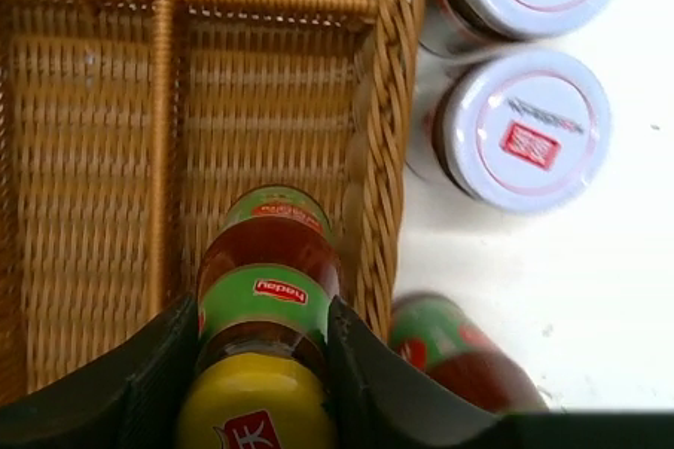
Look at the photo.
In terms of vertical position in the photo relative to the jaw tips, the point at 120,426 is further down.
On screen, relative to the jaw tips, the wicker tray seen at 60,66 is higher.
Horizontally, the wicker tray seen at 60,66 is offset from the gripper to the left.
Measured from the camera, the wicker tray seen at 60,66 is 11.1 inches away.
